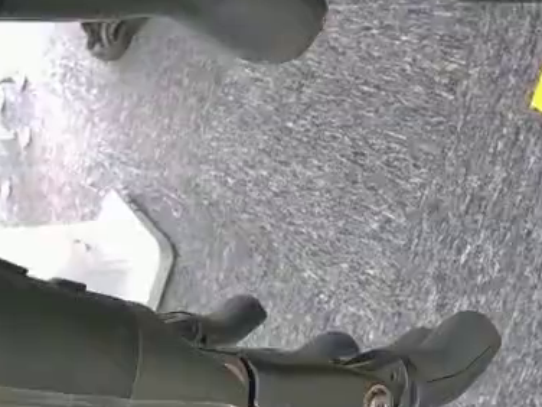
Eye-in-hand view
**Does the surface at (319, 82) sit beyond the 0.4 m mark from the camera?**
Yes.

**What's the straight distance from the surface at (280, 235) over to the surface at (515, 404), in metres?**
0.364 m.

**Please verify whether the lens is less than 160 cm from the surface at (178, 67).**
Yes.

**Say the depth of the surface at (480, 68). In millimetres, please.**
608 mm.

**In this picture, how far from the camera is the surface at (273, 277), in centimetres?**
82.1 cm.

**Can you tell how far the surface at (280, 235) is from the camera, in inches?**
32.2 in.

